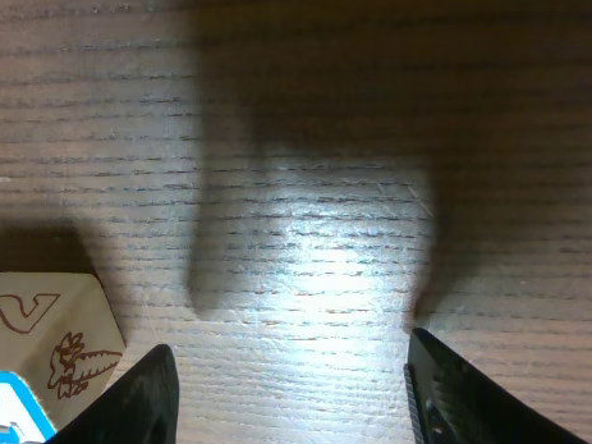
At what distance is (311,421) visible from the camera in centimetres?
12.2

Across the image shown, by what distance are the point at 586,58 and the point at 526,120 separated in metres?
0.012

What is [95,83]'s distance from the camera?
7.6cm

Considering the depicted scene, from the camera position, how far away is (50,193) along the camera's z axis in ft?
0.293

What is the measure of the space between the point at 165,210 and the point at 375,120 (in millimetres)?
47

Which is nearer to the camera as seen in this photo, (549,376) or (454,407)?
(454,407)

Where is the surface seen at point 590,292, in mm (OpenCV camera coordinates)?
(62, 15, 89)

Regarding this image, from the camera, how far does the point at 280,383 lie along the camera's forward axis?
0.376 ft

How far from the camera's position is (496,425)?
58mm

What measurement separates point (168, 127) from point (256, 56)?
0.022 meters

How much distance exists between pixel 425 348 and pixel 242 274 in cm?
4.2

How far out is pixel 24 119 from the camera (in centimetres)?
8.1

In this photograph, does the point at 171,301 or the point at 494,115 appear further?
the point at 171,301

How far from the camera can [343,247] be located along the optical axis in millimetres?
90

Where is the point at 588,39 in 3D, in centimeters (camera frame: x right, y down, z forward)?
(4.5, -2.8, 6.5)

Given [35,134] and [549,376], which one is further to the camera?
[549,376]

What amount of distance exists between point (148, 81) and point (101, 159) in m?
0.021

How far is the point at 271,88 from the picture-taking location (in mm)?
74

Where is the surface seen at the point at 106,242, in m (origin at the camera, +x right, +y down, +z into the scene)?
(-0.044, 0.005, 0.095)

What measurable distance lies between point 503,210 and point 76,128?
86mm

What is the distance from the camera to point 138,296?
0.103 metres
